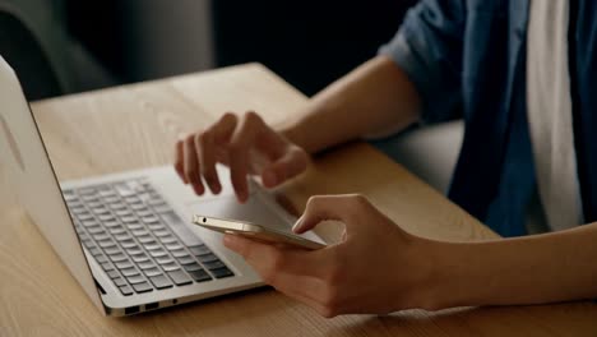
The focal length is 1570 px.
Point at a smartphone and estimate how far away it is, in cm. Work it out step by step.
Position in the image: (254, 231)
Endpoints: (193, 218), (324, 245)
Apparent size = √((324 − 193)² + (245 − 218)²) = 134 px
Physical size ≈ 11.1 cm
Distance = focal length × physical size / apparent size = 1570 × 11.1 / 134 = 130.1 cm
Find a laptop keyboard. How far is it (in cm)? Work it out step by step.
Position in the image: (139, 238)
Endpoints: (63, 190), (230, 276)
Apparent size = √((230 − 63)² + (276 − 190)²) = 188 px
Physical size ≈ 17.5 cm
Distance = focal length × physical size / apparent size = 1570 × 17.5 / 188 = 146.1 cm
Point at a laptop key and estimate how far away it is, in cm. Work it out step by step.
Position in the image: (180, 229)
Endpoints: (161, 213), (199, 244)
Apparent size = √((199 − 161)² + (244 − 213)²) = 49 px
Physical size ≈ 4.6 cm
Distance = focal length × physical size / apparent size = 1570 × 4.6 / 49 = 147.4 cm
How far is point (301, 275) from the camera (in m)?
1.314
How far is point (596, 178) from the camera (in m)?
1.634
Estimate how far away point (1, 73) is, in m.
1.312
